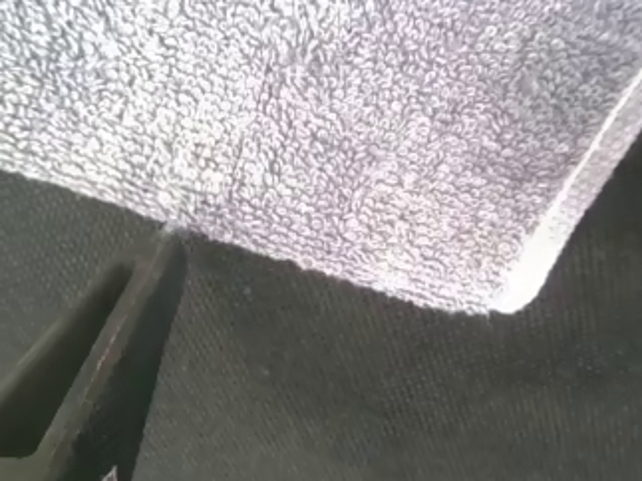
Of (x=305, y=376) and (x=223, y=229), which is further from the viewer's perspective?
(x=305, y=376)

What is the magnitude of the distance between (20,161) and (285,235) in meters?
0.051

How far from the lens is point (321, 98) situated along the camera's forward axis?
0.116 metres

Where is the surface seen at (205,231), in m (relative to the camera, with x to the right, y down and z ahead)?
(-0.023, -0.002, 0.133)

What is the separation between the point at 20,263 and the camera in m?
0.145

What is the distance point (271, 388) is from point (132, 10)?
89 mm

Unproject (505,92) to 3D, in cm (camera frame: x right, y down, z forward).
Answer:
(3.2, -2.6, 11.2)

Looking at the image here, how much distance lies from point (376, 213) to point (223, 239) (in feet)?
0.104

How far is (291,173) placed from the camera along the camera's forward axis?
0.124 meters

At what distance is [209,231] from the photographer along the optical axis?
0.437 ft

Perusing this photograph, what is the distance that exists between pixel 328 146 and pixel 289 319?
1.74 inches

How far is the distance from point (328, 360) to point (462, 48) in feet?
0.252

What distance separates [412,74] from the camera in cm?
11.3

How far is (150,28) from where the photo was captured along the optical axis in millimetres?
112

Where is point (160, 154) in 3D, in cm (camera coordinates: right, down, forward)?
(-2.9, -1.6, 12.4)

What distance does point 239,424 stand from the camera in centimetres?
16.5

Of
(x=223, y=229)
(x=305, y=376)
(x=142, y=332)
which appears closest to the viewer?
(x=142, y=332)

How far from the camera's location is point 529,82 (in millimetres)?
111

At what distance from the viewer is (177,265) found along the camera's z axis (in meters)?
0.125

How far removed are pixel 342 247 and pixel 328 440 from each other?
0.199 ft

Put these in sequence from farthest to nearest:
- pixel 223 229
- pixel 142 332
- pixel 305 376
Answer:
1. pixel 305 376
2. pixel 223 229
3. pixel 142 332

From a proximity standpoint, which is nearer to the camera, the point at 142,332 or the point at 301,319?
the point at 142,332

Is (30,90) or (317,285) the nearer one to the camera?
(30,90)
